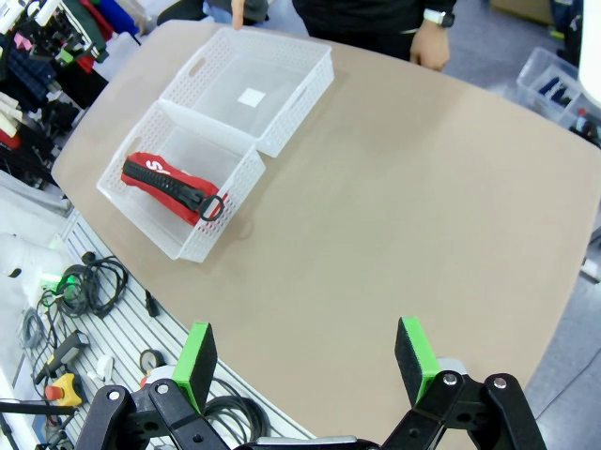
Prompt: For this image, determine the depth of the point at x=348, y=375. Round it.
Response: 17 inches

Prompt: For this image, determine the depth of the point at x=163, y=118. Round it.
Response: 25 inches

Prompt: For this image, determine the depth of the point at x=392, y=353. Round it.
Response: 16 inches

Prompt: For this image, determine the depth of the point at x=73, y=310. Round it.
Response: 29 inches

